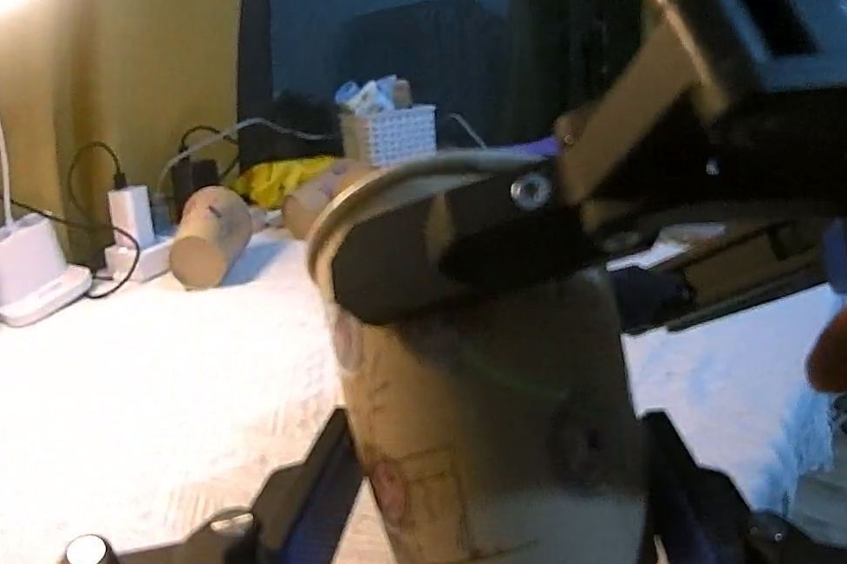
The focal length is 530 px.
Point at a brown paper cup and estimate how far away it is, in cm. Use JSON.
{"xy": [492, 418], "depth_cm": 8.7}
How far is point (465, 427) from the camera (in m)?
0.088
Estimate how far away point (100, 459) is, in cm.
19.5
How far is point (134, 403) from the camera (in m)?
0.241
